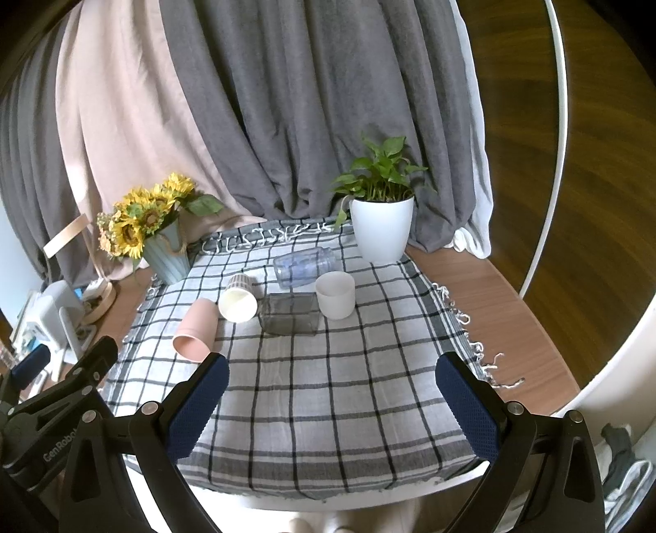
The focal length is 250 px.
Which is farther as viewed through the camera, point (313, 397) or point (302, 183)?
point (302, 183)

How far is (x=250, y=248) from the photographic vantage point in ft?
2.270

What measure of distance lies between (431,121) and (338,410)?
54.3 cm

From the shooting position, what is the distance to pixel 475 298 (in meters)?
0.457

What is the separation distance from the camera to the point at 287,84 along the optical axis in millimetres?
470

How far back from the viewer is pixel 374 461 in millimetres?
252

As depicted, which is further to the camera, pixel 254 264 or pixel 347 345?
pixel 254 264

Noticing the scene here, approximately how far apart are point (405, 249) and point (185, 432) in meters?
0.614

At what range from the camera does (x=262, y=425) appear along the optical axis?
304 millimetres

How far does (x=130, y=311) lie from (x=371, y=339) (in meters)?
0.637

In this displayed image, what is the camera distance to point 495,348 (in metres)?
0.357

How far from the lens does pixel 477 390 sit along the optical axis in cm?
7.4

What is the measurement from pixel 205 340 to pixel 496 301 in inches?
22.05

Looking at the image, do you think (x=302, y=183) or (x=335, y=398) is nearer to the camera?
(x=335, y=398)

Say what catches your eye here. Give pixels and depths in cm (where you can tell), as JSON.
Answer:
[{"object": "pink cup", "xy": [194, 329], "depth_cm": 37.7}, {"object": "white cup", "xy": [335, 294], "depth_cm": 41.5}, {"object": "striped paper cup", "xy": [239, 298], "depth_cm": 45.1}, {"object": "white potted plant", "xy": [381, 234], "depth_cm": 51.5}, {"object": "clear bluish cup", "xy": [304, 265]}, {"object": "dark glass tumbler", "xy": [290, 315]}]

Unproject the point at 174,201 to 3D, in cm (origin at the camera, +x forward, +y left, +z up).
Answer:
(48.2, 36.4, 18.3)

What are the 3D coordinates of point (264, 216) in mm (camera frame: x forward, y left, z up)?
(736, 204, 198)

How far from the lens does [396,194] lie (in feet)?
1.657
